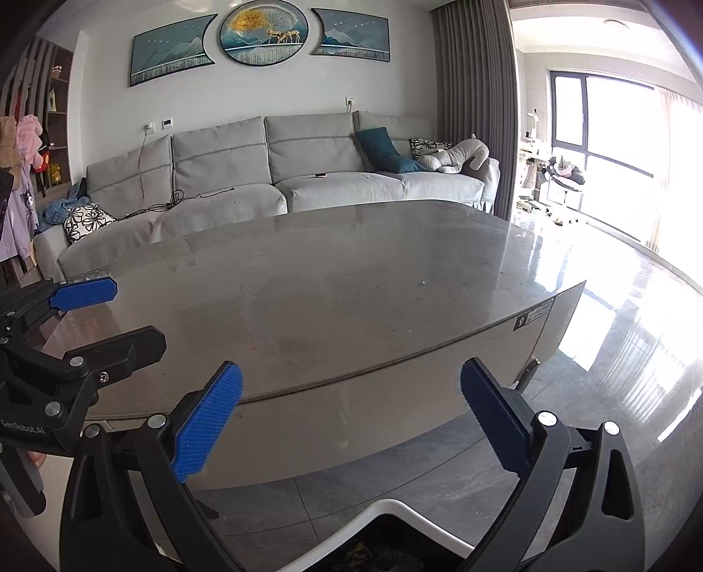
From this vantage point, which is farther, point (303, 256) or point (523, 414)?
point (303, 256)

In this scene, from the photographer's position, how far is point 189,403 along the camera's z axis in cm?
7.9

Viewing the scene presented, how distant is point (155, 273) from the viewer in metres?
0.49

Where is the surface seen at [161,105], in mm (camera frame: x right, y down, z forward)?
(-1477, -1438, 1338)

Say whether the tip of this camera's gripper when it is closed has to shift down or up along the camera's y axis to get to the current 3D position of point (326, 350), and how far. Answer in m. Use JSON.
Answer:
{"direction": "down", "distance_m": 0.031}

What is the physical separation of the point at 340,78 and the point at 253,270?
7.276 ft

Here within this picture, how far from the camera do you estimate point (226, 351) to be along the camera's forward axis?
295 mm

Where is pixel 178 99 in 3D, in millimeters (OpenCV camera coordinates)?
(-1340, -1479, 1378)

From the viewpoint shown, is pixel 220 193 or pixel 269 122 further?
pixel 269 122

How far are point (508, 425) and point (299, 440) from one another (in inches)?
11.40

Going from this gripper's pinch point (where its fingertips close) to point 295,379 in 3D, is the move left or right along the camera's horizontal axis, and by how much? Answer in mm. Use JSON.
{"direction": "left", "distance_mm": 57}

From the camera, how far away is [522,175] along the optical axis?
2.80 meters

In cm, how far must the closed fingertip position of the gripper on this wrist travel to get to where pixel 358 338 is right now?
18.7

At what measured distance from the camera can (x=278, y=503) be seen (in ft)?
1.42

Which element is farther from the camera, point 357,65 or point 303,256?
point 357,65

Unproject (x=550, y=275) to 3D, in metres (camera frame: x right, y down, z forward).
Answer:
(0.406, -0.029, 0.436)

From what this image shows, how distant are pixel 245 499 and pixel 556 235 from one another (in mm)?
2827

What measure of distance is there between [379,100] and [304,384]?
256.2 centimetres

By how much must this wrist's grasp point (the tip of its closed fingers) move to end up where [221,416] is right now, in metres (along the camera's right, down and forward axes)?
(-0.053, 0.014, -0.038)

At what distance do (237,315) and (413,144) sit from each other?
7.265 ft

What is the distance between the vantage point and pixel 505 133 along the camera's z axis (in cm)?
168.9

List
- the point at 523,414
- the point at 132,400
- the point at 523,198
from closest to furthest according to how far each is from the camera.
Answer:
the point at 523,414 < the point at 132,400 < the point at 523,198

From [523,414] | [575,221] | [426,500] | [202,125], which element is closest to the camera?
[523,414]

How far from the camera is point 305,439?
0.30 meters

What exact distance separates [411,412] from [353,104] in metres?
2.41

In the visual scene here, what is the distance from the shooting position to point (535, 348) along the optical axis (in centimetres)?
44.1

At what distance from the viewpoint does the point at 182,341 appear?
0.31 metres
